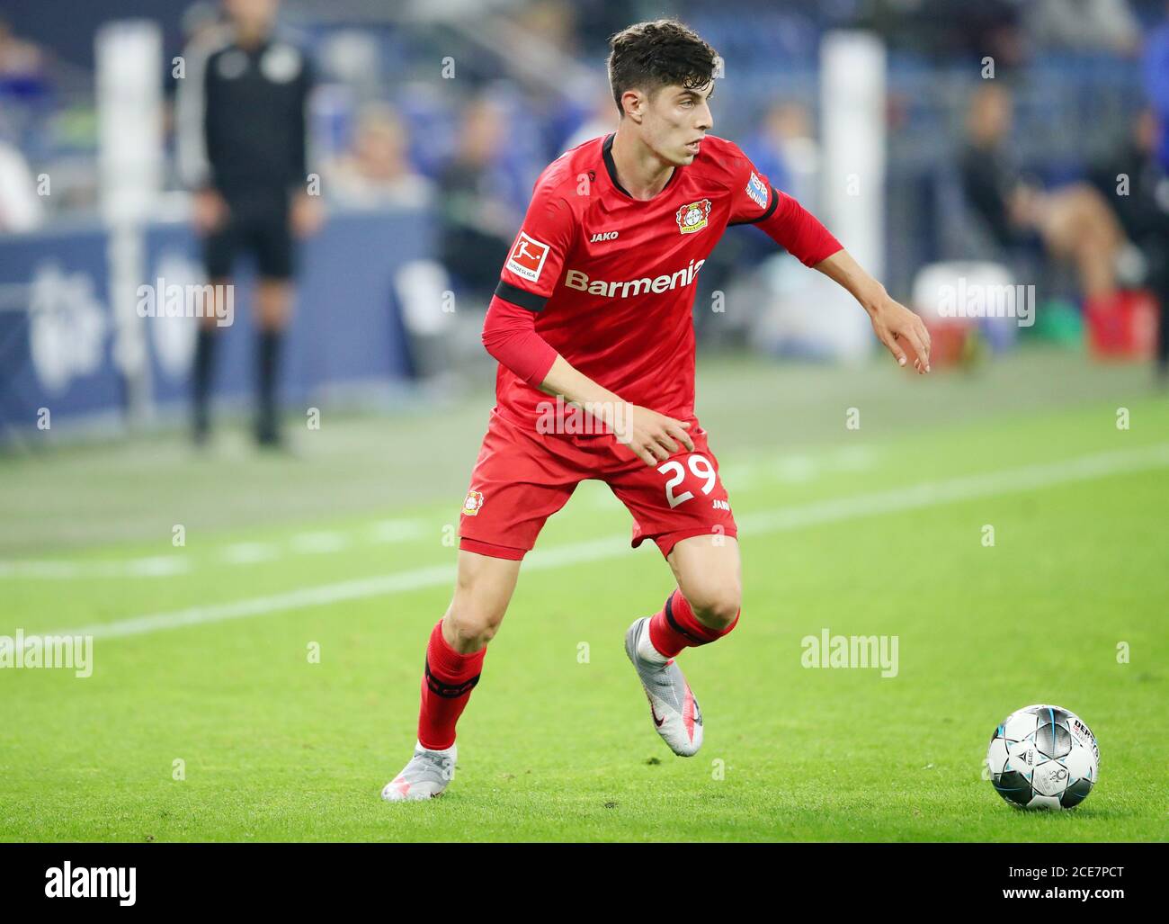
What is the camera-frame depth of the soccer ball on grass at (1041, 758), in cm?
564.5
